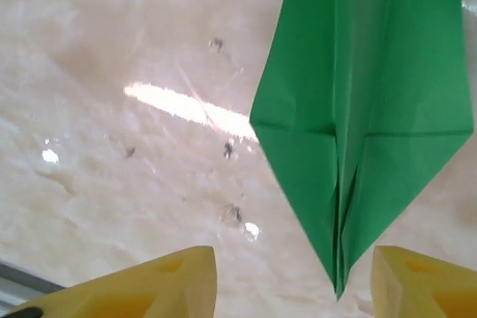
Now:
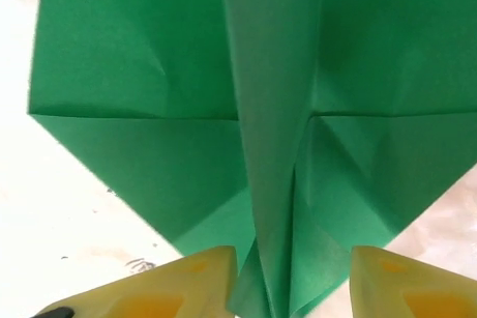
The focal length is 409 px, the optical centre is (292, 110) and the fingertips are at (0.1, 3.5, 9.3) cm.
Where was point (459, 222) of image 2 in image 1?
[429, 194]
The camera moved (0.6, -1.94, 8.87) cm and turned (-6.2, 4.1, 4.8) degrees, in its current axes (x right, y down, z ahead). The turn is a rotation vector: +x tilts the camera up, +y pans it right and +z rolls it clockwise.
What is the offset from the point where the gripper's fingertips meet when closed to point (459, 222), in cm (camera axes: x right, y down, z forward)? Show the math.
In image 1: (429, 194)
Lens distortion: small
Without the rotation = (429, 194) rotated by (6.2, -4.1, -4.8) degrees = (400, 137)
Shift in y = 137 - 222 = -85 px
Pixels from centre = 137 - 110 = 27 px
Depth = (focal length × move down - pixels from centre × move ahead) / shift = (409 × (-1.94) - 27 × 8.87) / (-85) = (-793.46 - 239.49) / (-85) = -1032.95 / (-85) = 12.2 cm
Right of the camera = (x - centre x) × depth / focal length = (459 - 292) × 12.2 / 409 = 5.0 cm
Down from the camera = (y - centre y) × depth / focal length = (222 - 110) × 12.2 / 409 = 3.3 cm
Offset = (right, down, depth) - fingertips = (5.0, 3.3, 12.2) - (0.1, 3.5, 9.3) = (4.9, -0.2, 2.9) cm
Would the fingertips close on that exact spot? no
